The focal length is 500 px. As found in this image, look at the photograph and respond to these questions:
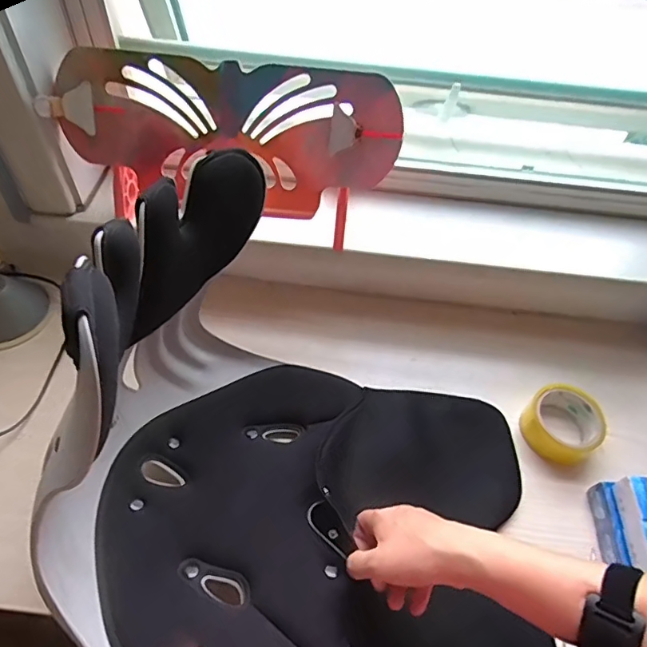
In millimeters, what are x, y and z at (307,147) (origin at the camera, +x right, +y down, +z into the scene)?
(-22, -232, 666)

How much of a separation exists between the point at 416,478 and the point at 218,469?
9.81 inches

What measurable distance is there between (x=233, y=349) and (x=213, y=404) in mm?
80

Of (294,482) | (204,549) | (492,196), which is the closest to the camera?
(204,549)

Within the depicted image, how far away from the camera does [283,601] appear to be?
472 mm

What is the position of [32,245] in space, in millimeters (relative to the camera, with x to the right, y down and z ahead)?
(-456, -122, 791)

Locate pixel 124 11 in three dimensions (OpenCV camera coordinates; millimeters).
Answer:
(-354, -554, 896)

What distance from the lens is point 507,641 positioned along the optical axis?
0.509 meters

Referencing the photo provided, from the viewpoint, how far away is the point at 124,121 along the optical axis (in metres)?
0.664

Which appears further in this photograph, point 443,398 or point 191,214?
point 443,398

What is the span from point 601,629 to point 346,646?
21.2 cm

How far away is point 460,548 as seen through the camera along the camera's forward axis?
393 millimetres

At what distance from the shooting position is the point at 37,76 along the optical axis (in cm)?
63.3

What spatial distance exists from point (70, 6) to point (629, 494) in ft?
3.043

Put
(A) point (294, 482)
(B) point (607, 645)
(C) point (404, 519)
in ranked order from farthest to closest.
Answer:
(A) point (294, 482)
(C) point (404, 519)
(B) point (607, 645)

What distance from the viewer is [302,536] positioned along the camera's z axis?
0.540 meters

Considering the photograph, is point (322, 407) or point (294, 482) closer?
point (294, 482)

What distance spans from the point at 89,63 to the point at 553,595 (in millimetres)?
755

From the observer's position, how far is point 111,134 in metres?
0.672

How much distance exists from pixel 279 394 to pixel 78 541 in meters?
0.297

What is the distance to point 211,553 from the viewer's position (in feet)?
1.690

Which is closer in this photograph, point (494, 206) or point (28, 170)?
point (28, 170)

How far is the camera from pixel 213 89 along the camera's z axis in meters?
0.647
